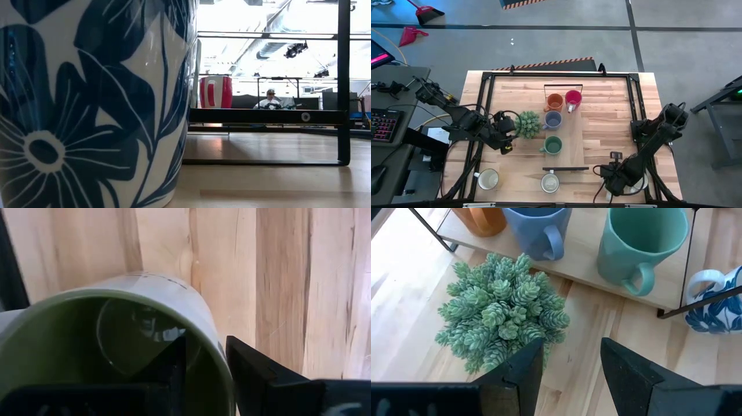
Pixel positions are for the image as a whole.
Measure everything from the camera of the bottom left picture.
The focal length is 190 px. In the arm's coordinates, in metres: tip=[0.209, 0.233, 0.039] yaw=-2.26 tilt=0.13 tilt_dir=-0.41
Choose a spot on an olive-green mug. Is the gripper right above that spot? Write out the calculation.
Olive-green mug: pixel (116, 329)
Spot straight below the gripper: (204, 321)
Error right in the image ≈ -0.069 m
Error up in the image ≈ -0.004 m
Image right, in the arm's axes = (cos(yaw), sin(yaw)) = (cos(-2.26), sin(-2.26)) = (-0.636, -0.772)
Image up, in the arm's axes = (-sin(yaw), cos(yaw)) = (0.772, -0.636)
Move = error right * image right + error up * image up = -0.069 * (-0.636, -0.772) + (-0.004) * (0.772, -0.636) = (0.041, 0.056) m
New position = tip + move = (0.209, 0.233) + (0.041, 0.056) = (0.250, 0.289) m
Length of the move = sqrt(0.041^2 + 0.056^2) = 0.069 m
Lined up (within 0.02 m)? 0.069 >= 0.02, so no
